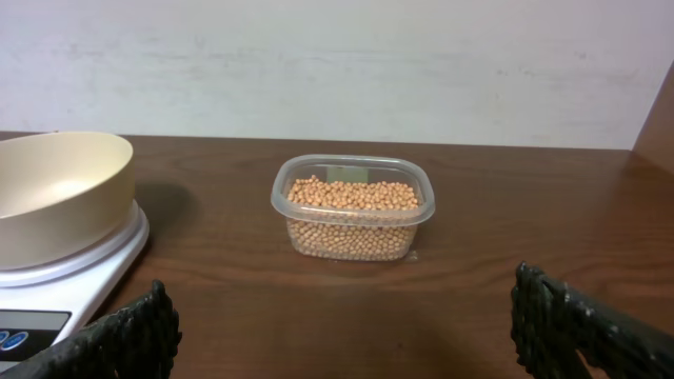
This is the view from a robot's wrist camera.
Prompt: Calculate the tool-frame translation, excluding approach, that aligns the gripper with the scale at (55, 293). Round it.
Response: Left: 23 cm; down: 12 cm

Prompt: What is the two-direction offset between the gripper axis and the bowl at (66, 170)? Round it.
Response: Left: 29 cm; down: 6 cm

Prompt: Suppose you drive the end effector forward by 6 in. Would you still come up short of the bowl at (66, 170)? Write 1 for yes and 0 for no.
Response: 1

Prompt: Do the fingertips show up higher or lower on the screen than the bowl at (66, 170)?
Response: Lower

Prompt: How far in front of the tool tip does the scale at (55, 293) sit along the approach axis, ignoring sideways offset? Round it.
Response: 15 cm

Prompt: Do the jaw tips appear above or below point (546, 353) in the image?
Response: Above

